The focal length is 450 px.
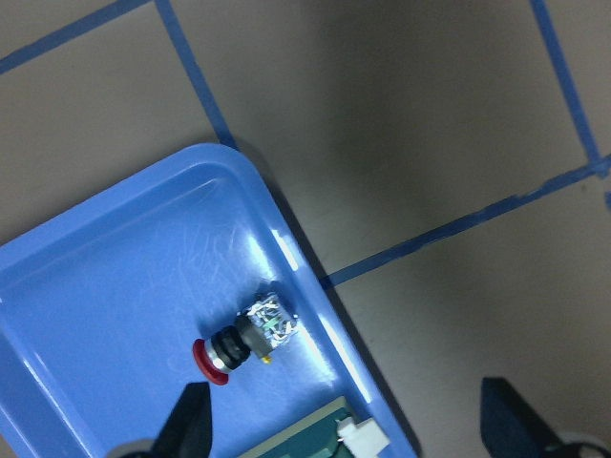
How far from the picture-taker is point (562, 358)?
34.5cm

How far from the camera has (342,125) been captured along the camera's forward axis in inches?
11.87

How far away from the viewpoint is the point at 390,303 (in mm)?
334

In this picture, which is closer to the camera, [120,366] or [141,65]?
[141,65]

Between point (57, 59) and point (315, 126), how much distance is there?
0.177 metres

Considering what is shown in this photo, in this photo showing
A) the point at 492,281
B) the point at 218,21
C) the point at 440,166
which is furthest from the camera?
the point at 492,281

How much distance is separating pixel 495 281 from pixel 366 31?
0.199 metres

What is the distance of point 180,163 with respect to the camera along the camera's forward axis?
0.284 meters

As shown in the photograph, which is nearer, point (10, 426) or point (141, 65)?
point (141, 65)

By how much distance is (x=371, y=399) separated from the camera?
0.320 m

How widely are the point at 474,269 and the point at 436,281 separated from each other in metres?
0.028

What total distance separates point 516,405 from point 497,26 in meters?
0.252

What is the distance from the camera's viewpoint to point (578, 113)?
0.986 feet

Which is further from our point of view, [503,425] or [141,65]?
[141,65]

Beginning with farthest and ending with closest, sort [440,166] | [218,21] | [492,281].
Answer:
[492,281], [440,166], [218,21]

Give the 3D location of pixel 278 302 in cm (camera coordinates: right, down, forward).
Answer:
(-2.5, 5.4, 32.4)

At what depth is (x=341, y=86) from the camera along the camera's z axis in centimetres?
29.5

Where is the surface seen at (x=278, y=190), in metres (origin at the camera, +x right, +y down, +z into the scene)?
(-0.024, -0.027, 0.314)

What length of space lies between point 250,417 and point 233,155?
0.680 feet

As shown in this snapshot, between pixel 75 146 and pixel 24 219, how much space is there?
68 mm

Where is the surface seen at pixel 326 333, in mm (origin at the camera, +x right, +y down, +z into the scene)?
(10, 72, 309)

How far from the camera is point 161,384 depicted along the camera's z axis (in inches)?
13.56

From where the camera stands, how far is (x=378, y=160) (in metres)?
0.307
